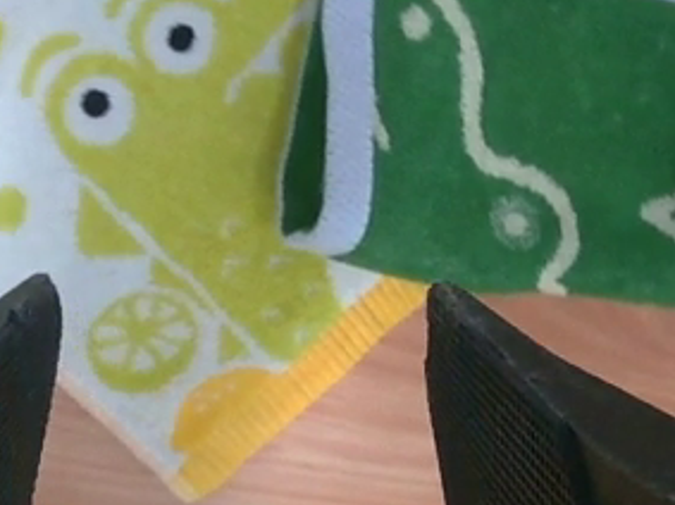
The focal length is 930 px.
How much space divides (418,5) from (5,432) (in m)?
0.23

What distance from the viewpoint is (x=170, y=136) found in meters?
0.30

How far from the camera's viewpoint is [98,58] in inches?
11.41

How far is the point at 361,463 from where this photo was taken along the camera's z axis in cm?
36.4

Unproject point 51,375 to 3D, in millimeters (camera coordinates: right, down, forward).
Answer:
(-44, 19, 140)

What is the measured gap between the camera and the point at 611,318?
38.8 centimetres

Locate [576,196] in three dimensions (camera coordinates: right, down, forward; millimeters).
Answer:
(86, -21, 349)

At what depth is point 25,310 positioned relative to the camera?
0.12m

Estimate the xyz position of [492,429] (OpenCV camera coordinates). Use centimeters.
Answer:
(1.7, 2.0, 11.0)

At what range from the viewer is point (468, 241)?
332 millimetres

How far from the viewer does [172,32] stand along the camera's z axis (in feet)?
0.97

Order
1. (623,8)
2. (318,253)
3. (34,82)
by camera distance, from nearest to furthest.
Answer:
(34,82) < (318,253) < (623,8)

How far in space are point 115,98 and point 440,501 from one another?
0.20 meters

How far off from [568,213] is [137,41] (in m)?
0.17

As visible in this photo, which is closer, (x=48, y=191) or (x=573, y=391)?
(x=573, y=391)

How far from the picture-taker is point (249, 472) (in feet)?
1.14

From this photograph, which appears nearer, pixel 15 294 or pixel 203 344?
pixel 15 294

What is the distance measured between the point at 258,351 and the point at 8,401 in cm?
21.8

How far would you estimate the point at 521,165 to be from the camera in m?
0.34

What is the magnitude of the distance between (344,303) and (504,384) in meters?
0.24

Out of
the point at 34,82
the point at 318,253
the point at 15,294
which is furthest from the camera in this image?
the point at 318,253

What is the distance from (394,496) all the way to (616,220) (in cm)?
13.6

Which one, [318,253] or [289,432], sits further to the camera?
[289,432]
